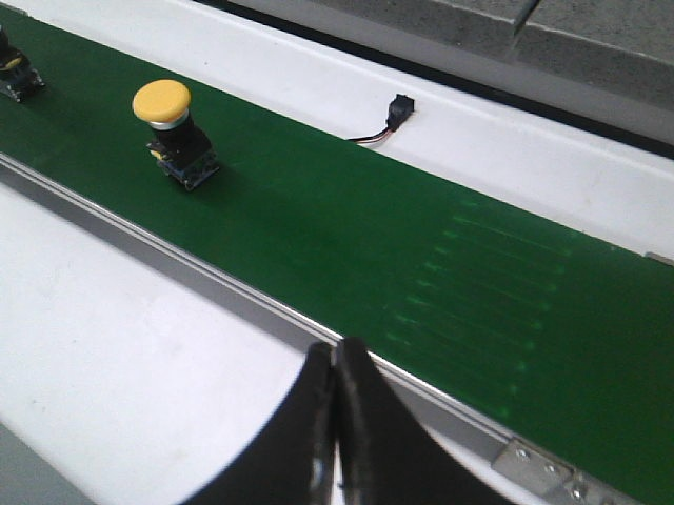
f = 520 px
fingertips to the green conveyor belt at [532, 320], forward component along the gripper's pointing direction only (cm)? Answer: 18.3 centimeters.
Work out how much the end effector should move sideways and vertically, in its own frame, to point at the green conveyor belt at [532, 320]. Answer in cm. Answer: 11.6 centimeters right and 8.6 centimeters down.
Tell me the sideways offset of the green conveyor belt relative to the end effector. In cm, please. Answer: 11.6 centimeters right.
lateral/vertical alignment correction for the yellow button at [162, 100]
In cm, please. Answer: 11.6 centimeters left and 3.7 centimeters up.
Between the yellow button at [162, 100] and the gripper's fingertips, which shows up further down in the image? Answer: The gripper's fingertips.
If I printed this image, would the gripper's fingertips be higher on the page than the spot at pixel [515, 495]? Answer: Yes.
